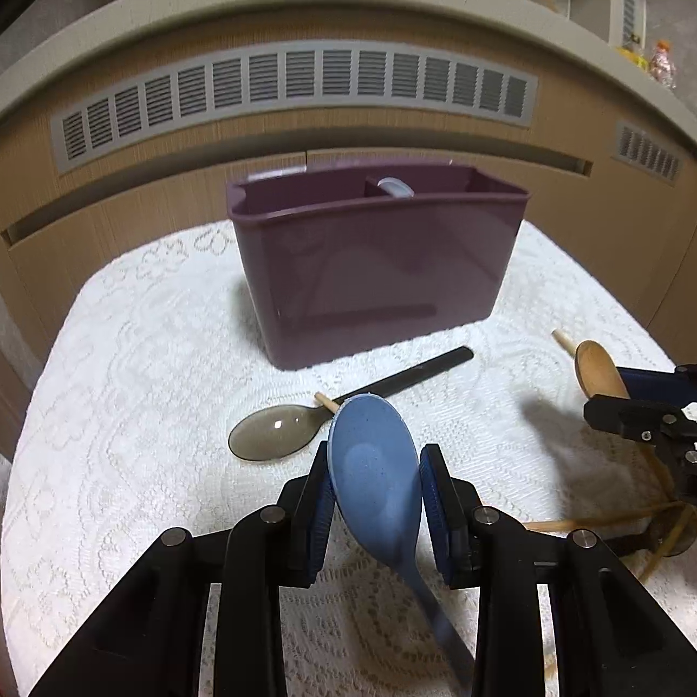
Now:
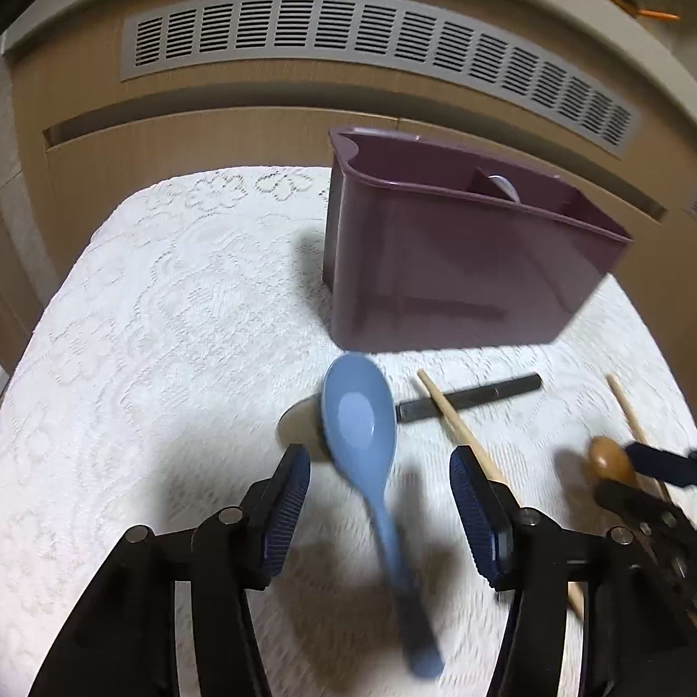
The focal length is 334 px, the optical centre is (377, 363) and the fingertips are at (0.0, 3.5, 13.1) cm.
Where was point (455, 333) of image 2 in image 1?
[385, 332]
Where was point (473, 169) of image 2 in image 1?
[363, 180]
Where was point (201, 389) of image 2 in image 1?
[168, 428]
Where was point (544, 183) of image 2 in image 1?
[439, 173]
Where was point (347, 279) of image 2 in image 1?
[265, 310]
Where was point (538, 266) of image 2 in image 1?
[449, 248]
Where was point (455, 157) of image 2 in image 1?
[343, 175]
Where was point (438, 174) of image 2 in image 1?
[326, 195]
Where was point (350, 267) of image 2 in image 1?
[263, 299]
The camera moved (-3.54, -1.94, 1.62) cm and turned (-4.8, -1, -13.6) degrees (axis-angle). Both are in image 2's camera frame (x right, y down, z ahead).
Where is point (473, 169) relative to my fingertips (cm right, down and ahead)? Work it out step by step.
Match in image 1: (363, 180)
Lens distortion: too large to triangulate
Estimated depth ~ 18.1 cm
Right of the camera ~ 6.1 cm
Down from the camera ~ -12.3 cm
From the fingertips = (right, down, depth) - fingertips = (6.1, -12.3, 18.1) - (0.0, 3.5, 13.1) = (6.1, -15.8, 5.0) cm
Would closing now pinch that exact spot? no
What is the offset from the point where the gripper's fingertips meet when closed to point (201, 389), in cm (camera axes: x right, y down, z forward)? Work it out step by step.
Match in image 1: (168, 428)
Lens distortion: large, but it mostly cancels out here
Without the rotation = (168, 428) rotated by (4.8, 1, 13.6) degrees = (171, 350)
Disparity in y = 350 - 389 = -39 px
Pixels from centre = 350 - 363 = -13 px
Depth = (focal length * move down - pixels from centre * move ahead) / disparity = (334 * (-1.94) - (-13) * 1.62) / (-39) = (-647.96 - (-21.06)) / (-39) = -626.9 / (-39) = 16.1 cm
Right of the camera ~ -9.4 cm
Down from the camera ~ 1.4 cm
From the fingertips = (right, down, depth) - fingertips = (-9.4, 1.4, 16.1) - (0.0, 3.5, 13.1) = (-9.4, -2.1, 3.0) cm
Would closing now pinch that exact spot? no
